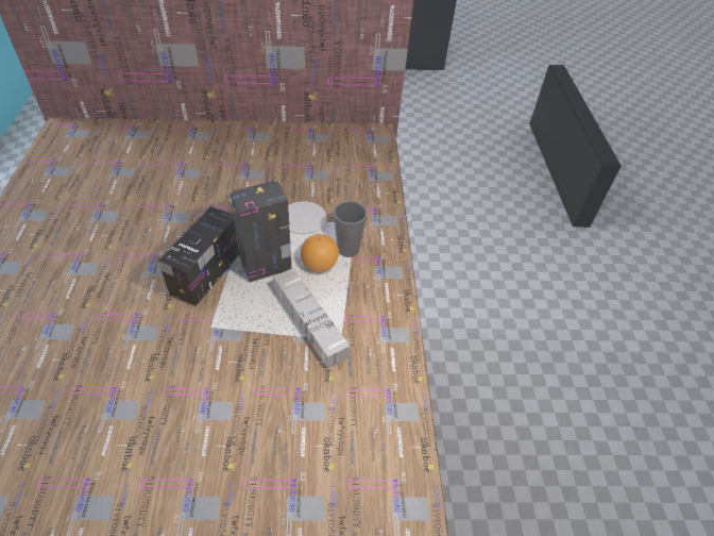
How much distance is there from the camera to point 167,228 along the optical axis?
114.7 cm

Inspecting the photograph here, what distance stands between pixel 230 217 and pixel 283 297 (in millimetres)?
186

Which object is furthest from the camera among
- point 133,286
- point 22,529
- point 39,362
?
point 133,286

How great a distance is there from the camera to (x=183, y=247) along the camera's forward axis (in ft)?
3.21

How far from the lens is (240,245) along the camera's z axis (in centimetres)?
102.4

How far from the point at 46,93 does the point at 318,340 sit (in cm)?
99.9

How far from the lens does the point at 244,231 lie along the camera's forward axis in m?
0.96

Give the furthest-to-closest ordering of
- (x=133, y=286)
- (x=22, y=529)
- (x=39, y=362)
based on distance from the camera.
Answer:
(x=133, y=286) > (x=39, y=362) > (x=22, y=529)

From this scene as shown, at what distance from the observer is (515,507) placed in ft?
5.44

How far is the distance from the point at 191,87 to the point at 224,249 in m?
0.54

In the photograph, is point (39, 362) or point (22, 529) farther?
point (39, 362)

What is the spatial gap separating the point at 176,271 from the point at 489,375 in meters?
1.33

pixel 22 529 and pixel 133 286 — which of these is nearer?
pixel 22 529

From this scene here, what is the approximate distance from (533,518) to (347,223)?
1.16 meters

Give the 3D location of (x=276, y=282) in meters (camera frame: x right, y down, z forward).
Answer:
(-0.151, 0.026, 1.015)

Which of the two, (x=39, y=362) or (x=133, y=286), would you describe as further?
(x=133, y=286)

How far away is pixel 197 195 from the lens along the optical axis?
1222 millimetres

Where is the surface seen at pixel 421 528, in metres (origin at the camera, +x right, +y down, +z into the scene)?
(0.090, 0.367, 0.776)

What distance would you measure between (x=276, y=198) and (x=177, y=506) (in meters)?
0.51

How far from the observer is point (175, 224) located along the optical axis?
1.16m

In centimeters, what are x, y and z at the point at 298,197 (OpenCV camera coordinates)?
(-13.5, -16.1, 123.4)

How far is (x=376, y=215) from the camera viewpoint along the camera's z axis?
1207 mm

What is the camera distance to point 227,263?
1.07 meters
